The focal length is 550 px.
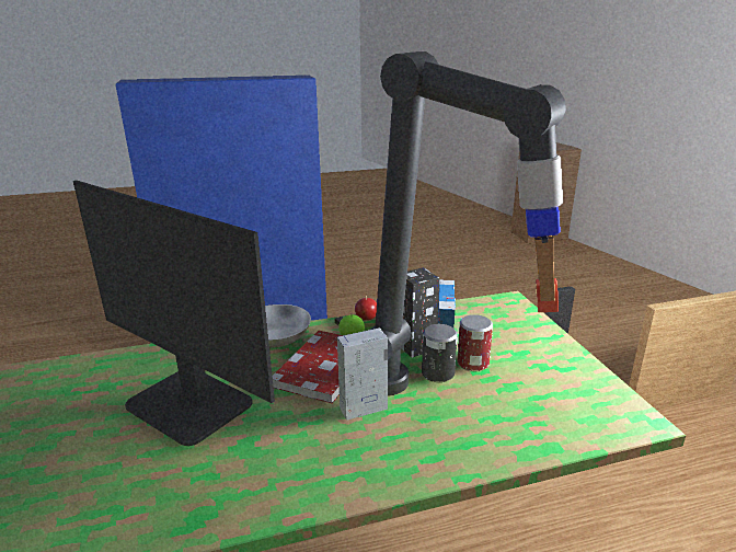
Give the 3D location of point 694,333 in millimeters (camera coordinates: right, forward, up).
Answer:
(1272, 2115, -223)

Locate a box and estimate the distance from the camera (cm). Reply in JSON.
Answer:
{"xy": [446, 302], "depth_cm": 133.9}

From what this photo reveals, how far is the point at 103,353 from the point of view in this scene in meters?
1.34

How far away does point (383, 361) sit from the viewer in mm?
1077

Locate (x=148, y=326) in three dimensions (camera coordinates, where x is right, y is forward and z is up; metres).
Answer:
(-0.440, 1.130, -0.102)

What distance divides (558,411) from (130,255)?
0.89m

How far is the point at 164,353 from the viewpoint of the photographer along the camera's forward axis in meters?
1.33

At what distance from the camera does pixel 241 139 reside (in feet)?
7.28

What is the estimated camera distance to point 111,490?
0.95 meters

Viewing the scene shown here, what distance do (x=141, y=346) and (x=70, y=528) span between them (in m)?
0.54

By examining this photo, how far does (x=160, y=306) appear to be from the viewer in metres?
1.07

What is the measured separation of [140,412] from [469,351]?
27.23 inches

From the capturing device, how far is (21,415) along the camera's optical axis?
3.715 feet

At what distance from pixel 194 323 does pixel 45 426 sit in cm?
38.2

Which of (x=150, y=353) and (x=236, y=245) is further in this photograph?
(x=150, y=353)

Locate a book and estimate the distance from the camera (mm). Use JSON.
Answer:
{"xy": [312, 369], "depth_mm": 1222}

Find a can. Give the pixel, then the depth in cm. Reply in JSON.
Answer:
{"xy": [439, 353], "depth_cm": 117.1}

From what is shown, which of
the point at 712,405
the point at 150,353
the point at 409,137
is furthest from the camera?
the point at 712,405

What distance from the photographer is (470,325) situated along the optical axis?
1.21m

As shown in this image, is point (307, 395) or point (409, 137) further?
point (307, 395)

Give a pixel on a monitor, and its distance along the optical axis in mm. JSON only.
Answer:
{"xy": [182, 307], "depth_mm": 1026}
